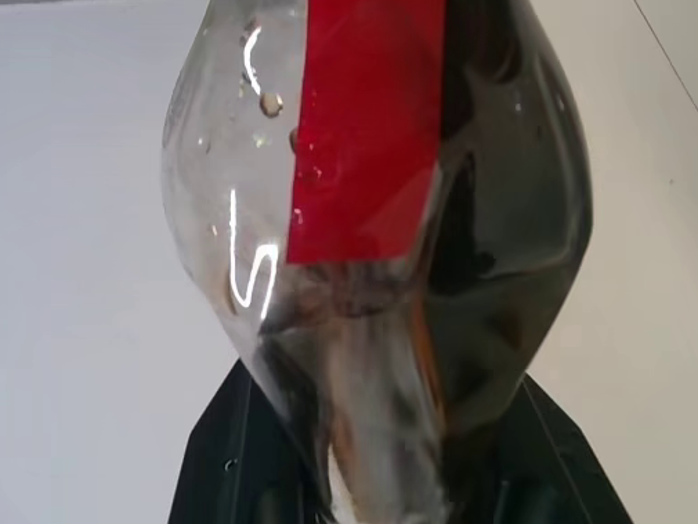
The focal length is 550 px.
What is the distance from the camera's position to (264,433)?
0.223 feet

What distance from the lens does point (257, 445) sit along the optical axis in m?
0.07

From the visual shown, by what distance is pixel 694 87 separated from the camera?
273 millimetres

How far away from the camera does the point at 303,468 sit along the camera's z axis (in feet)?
0.21

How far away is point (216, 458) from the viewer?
0.211 feet

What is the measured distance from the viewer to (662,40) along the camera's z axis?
0.940 ft

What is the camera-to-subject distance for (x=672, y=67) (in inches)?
11.11
